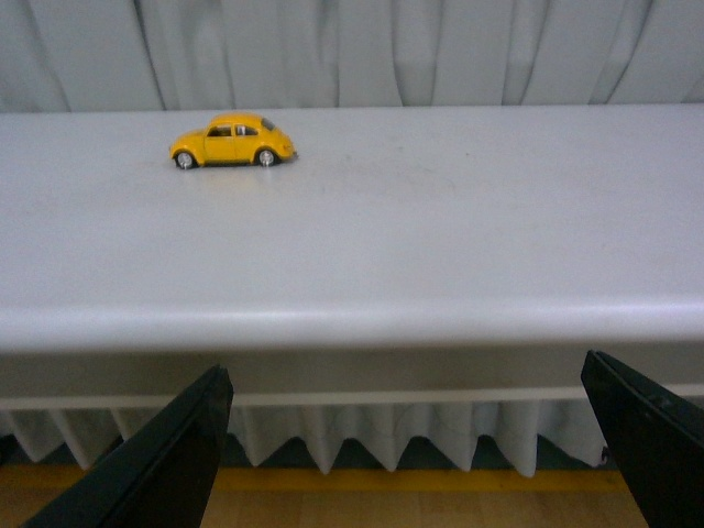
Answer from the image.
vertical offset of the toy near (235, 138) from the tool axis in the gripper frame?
Down by 3.4 centimeters
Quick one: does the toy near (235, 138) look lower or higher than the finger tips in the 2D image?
Higher
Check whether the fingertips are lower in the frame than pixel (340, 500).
No
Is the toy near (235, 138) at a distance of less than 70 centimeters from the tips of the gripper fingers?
Yes
